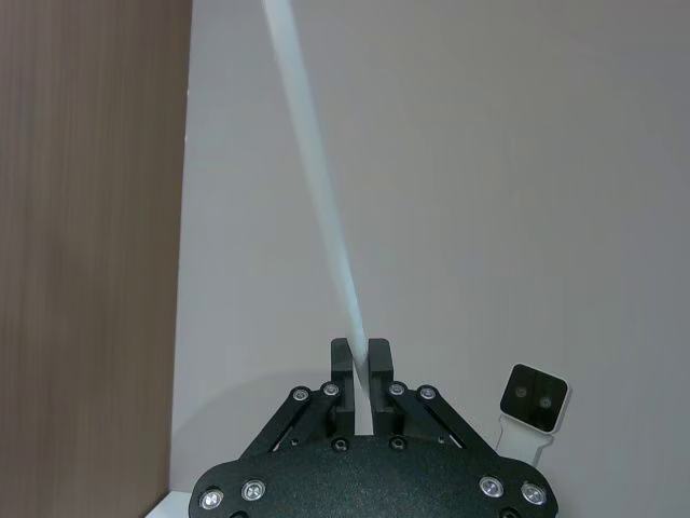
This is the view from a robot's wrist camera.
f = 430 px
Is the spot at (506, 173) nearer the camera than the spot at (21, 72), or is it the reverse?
The spot at (21, 72)
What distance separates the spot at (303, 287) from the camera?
734 mm
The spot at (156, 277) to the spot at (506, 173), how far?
588 mm
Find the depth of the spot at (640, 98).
641 mm
